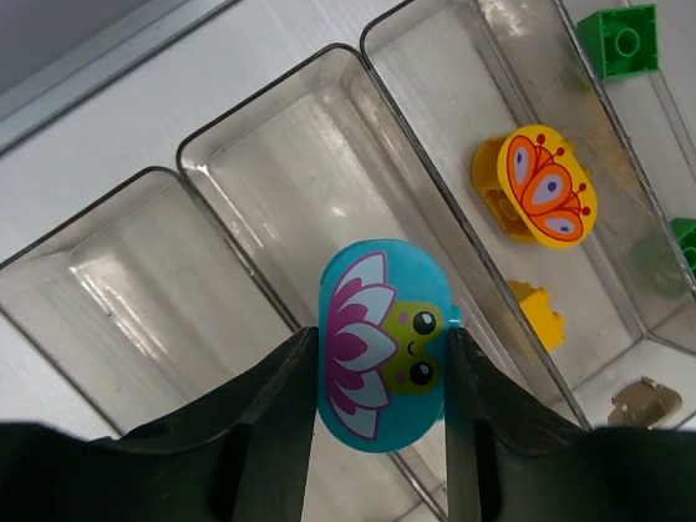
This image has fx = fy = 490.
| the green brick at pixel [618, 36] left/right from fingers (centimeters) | 11.4 to the right |
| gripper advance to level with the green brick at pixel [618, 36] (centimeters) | 16.1 |
